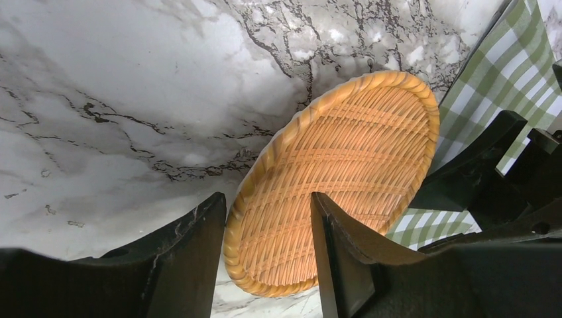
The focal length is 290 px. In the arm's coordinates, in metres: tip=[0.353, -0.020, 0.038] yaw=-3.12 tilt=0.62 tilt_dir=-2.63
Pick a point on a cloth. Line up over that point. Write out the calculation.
Cloth: pixel (506, 79)
Where the gripper would land: (260, 187)
Error right in the image: about 0.276 m
Error up in the image: about 0.013 m
Image right, in the arm's axes = (cos(yaw), sin(yaw)) = (cos(-3.12), sin(-3.12)) = (-1.000, -0.022)
Image up, in the arm's axes = (-sin(yaw), cos(yaw)) = (0.022, -1.000)
Move = error right * image right + error up * image up = 0.276 * (-1.000, -0.022) + 0.013 * (0.022, -1.000) = (-0.276, -0.019) m
Target = tip + move = (0.353, -0.020) + (-0.276, -0.019) = (0.077, -0.039) m
Distance to move = sqrt((-0.276)^2 + (-0.019)^2) = 0.277 m
Already lined up (within 0.02 m)? 0.277 >= 0.02, so no
